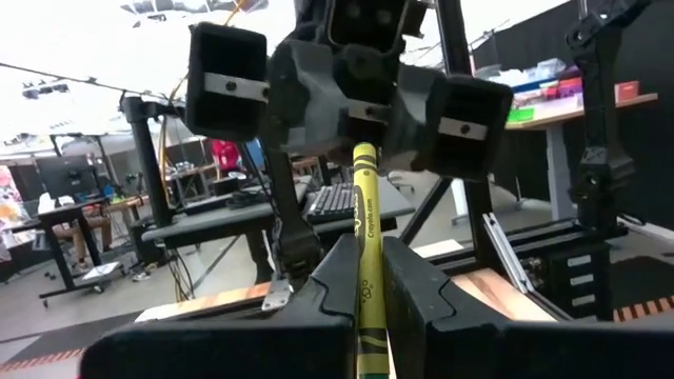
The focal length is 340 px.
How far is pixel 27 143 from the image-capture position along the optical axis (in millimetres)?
4451

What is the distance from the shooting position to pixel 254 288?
78.3 cm

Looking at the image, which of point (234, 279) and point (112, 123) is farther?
point (112, 123)

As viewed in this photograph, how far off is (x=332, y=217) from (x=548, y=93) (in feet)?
6.532

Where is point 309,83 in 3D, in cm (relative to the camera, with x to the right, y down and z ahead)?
(-1.5, -5.3, 16.7)

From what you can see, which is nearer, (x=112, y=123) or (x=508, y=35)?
(x=508, y=35)

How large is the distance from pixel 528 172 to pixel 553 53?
0.981 m

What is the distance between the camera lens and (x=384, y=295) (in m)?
0.089

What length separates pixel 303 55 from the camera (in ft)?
0.564

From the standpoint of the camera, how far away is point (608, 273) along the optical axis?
2.108 ft

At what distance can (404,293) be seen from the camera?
0.231 ft

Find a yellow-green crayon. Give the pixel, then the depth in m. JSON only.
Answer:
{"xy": [364, 226], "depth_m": 0.102}

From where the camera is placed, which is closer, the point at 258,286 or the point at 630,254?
the point at 258,286

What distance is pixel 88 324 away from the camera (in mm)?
2843

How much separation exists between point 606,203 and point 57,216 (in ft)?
14.953

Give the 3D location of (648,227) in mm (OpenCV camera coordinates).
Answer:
(1917, 220, 2099)

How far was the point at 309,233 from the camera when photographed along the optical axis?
621mm

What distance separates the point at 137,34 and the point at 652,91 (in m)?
4.663
